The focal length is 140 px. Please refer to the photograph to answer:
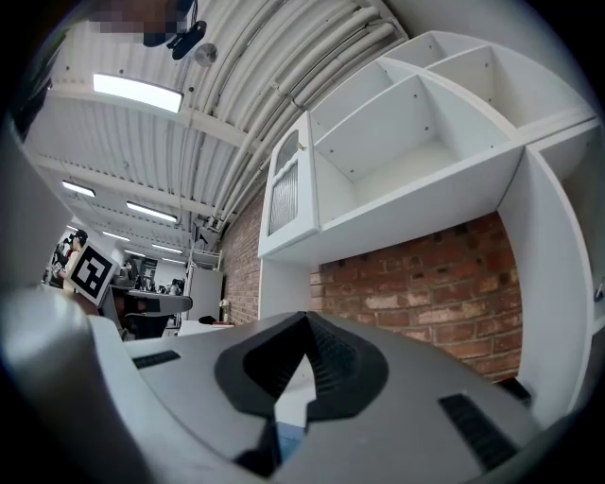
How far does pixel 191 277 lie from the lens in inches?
68.77

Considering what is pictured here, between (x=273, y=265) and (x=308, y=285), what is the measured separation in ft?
0.62

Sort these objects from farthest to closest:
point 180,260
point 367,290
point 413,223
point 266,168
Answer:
point 180,260
point 266,168
point 367,290
point 413,223

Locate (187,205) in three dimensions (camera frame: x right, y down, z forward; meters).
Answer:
(-2.318, -0.729, 2.310)

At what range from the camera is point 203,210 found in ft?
8.21

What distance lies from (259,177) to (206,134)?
902 mm

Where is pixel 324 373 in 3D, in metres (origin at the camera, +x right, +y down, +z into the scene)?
(0.013, 0.086, 0.074)

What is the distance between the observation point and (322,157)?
0.44 metres

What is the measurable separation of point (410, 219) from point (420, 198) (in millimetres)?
77

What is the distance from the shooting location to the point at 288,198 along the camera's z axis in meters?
0.44

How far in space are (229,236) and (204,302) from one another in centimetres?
128.6

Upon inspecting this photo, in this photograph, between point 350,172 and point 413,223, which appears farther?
point 350,172

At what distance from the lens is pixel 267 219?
516 mm

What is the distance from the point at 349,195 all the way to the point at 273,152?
50.5 centimetres

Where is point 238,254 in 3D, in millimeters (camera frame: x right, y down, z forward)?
(-891, 166, 1812)

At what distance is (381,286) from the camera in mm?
449

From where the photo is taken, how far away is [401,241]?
0.37 metres

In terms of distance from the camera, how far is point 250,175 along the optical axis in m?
1.60

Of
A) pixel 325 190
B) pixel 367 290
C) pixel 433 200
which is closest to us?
pixel 433 200

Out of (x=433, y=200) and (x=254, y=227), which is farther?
(x=254, y=227)

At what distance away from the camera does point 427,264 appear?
35.1cm

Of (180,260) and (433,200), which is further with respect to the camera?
(180,260)

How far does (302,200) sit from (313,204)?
4.4cm
